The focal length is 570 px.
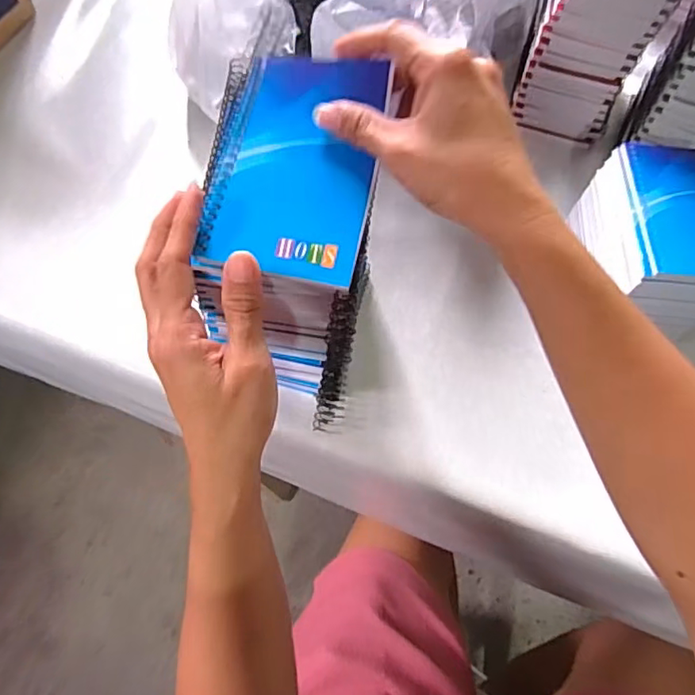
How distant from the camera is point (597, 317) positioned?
0.821 ft

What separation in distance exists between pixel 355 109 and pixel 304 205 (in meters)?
0.055

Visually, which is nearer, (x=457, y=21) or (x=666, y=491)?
(x=666, y=491)

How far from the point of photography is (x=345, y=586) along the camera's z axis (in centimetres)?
55.2

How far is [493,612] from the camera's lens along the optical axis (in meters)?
1.107

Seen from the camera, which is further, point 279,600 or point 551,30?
point 551,30

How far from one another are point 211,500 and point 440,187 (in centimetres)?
18.6

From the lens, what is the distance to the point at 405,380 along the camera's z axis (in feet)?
1.496

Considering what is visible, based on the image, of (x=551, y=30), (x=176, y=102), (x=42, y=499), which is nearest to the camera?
(x=551, y=30)

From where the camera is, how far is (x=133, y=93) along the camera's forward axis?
0.576 meters

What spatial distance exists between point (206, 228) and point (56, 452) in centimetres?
99.9

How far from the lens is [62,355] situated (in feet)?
1.628

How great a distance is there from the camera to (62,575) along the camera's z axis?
106.8 centimetres

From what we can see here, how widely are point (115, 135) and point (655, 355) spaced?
518 millimetres

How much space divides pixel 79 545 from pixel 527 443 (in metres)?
0.971

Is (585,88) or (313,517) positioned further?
(313,517)

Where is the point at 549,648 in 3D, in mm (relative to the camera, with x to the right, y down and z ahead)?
(260, 388, 737)

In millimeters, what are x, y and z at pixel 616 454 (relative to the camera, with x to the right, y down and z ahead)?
(126, 50, 267)

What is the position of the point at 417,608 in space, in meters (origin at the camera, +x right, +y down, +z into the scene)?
(0.066, 0.247, 0.541)

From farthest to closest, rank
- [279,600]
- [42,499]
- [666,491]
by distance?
[42,499]
[279,600]
[666,491]

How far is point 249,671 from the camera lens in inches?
11.95

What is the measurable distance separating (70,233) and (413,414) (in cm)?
33.3

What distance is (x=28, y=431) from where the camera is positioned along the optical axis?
1.111m
